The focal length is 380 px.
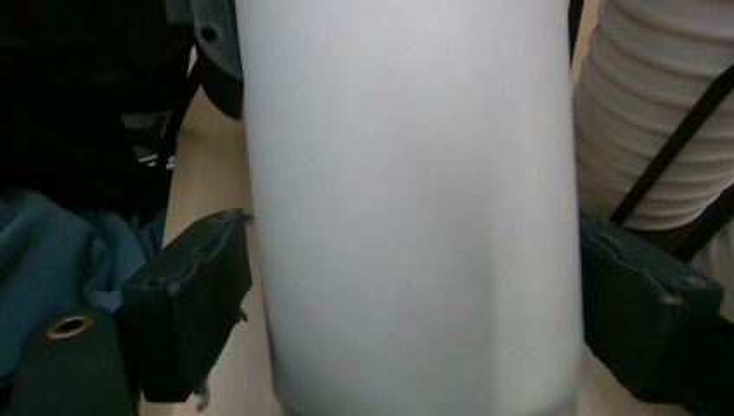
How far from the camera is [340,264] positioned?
0.06 meters

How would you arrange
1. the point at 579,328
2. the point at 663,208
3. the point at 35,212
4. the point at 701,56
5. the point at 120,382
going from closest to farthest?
the point at 120,382 → the point at 579,328 → the point at 701,56 → the point at 663,208 → the point at 35,212

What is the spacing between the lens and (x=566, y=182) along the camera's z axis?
0.07m

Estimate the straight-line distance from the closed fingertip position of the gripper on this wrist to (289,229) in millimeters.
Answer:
52

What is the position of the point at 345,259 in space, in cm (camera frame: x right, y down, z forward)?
(-0.3, 0.8, 6.2)

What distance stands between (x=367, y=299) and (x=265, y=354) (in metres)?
0.18

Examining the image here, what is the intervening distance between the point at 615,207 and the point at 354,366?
20.0 centimetres

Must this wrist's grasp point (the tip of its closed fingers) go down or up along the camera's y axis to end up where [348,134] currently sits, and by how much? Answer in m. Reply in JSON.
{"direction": "up", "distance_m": 0.018}

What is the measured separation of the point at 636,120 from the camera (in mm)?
166

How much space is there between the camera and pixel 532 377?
6.5cm

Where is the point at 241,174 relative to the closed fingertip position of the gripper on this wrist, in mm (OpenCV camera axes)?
(-110, -34, 193)

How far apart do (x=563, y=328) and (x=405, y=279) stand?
0.107 feet

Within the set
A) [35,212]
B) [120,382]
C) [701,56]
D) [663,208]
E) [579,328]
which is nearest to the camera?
[120,382]

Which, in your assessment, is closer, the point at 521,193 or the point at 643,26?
the point at 521,193

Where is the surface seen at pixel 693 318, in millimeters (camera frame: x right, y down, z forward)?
(53, 18, 61)

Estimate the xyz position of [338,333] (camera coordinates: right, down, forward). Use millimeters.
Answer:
(-5, 21, 64)

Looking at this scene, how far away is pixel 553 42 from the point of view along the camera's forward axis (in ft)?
0.21

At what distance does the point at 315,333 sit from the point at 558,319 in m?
0.04

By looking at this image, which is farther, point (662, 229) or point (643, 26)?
point (662, 229)

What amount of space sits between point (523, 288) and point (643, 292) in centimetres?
2.2

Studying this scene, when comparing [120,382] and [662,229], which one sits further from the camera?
[662,229]

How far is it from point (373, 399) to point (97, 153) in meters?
0.31

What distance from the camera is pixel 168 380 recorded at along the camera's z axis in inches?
2.58

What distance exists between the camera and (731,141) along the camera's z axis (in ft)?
0.51

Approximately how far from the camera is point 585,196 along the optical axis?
216mm

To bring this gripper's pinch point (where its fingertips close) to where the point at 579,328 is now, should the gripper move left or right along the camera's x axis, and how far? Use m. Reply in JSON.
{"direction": "right", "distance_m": 0.033}

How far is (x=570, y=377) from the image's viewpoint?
70 millimetres
